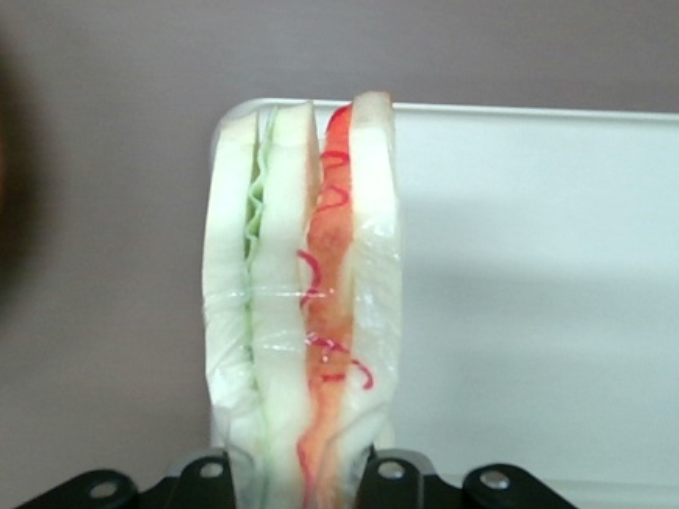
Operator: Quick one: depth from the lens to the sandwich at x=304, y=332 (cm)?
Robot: 13.4
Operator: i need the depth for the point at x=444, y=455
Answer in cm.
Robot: 41.0
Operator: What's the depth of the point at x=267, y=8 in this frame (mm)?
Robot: 370
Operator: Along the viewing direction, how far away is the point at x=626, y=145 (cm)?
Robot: 36.9
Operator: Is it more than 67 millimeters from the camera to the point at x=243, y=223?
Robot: yep
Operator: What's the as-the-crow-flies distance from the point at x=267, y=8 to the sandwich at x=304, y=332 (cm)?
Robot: 29.3
